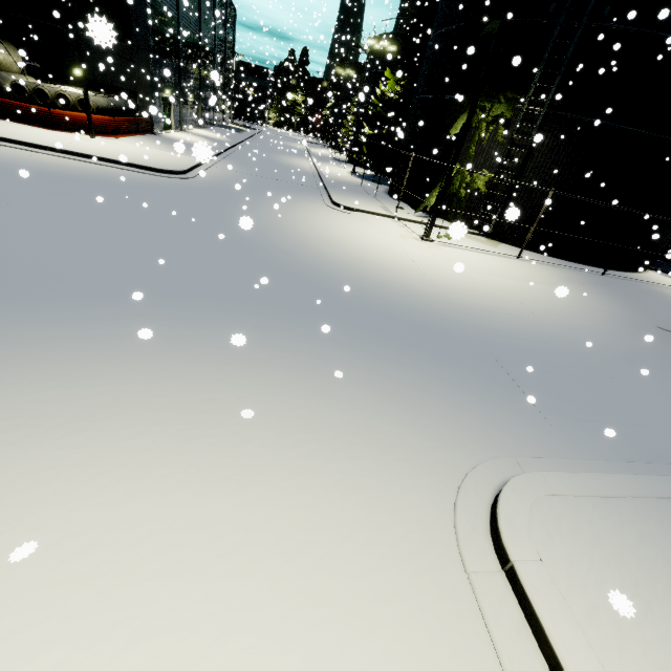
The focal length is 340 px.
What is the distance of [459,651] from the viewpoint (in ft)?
9.44

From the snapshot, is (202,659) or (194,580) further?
(194,580)

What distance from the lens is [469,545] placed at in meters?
3.61

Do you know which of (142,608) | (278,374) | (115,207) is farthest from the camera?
(115,207)

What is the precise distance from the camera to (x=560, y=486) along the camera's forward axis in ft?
14.0

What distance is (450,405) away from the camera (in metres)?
5.68

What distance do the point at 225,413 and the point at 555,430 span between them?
5.38 metres

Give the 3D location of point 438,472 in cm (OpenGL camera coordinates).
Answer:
(136, -180, -443)

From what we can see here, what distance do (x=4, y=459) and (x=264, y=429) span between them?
2.64 m

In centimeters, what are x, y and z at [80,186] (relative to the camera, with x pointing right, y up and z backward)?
(-879, 515, -1155)

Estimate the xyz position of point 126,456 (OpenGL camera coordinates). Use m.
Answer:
(-2.31, -1.34, -3.71)

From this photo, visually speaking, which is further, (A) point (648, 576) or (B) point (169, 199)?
(B) point (169, 199)

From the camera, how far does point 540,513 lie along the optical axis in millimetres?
3912

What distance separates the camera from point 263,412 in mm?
4664

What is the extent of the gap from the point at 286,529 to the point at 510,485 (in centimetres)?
274

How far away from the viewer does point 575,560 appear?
351cm

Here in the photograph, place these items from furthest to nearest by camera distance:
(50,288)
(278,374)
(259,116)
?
(259,116) > (50,288) > (278,374)

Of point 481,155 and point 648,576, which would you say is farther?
point 481,155

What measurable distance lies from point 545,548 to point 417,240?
13.0 m

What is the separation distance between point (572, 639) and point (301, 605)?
234 centimetres

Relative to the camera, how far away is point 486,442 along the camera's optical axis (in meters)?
5.10

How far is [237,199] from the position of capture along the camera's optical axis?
47.9ft

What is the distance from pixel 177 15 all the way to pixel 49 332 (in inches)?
1423
